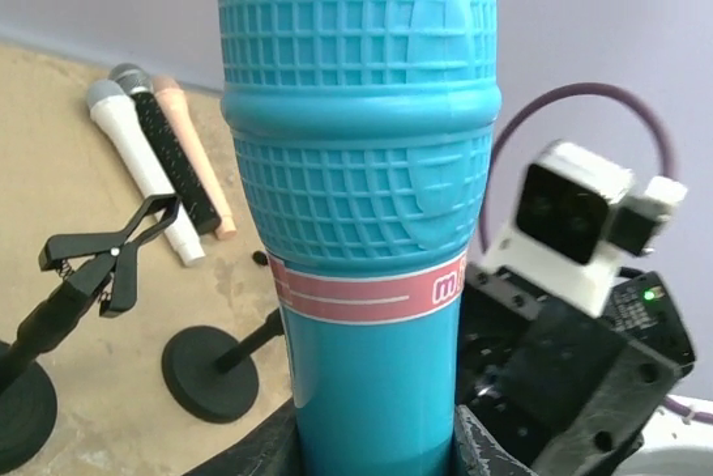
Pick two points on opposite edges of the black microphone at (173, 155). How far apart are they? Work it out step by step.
Physical size ≈ 22.9 cm
Edge pixels: (122, 64), (215, 229)
Size in the image = √((215 − 122)² + (229 − 64)²) = 189 px
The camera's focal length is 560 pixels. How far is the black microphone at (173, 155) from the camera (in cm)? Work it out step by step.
Depth = focal length × physical size / size in the image = 560 × 22.9 / 189 = 67.9 cm
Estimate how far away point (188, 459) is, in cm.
52.4
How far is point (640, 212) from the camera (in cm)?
22.5
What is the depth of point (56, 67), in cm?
64.8
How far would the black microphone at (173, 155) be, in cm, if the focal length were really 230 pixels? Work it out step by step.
Depth = focal length × physical size / size in the image = 230 × 22.9 / 189 = 27.9 cm
